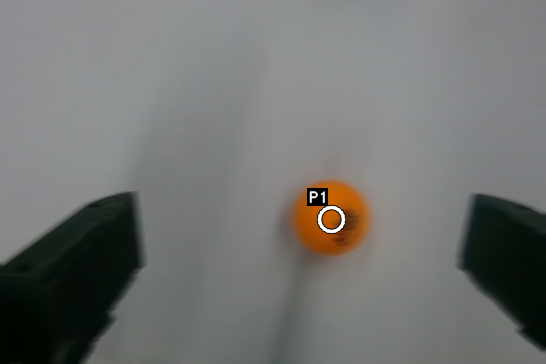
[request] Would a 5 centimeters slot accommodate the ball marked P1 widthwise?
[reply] Yes
